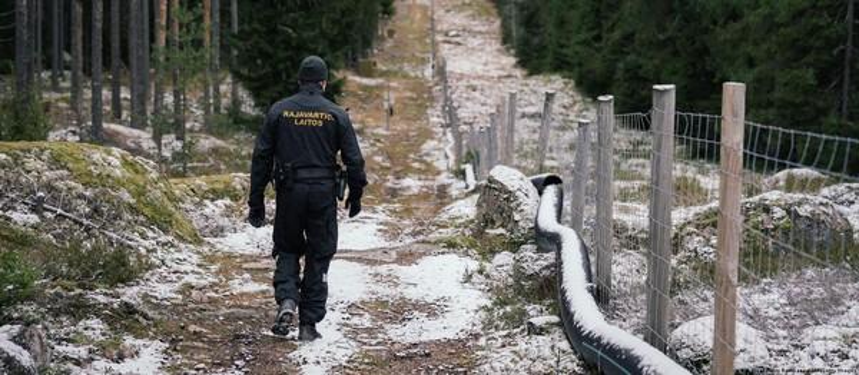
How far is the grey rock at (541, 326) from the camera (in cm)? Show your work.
Endpoints: (526, 327), (561, 322)
Physical size ≈ 25.7 cm
Apparent size = √((561 − 526)² + (327 − 322)²) = 35 px
Focal length ≈ 890 px
Distance = focal length × physical size / apparent size = 890 × 25.7 / 35 = 653.5 cm
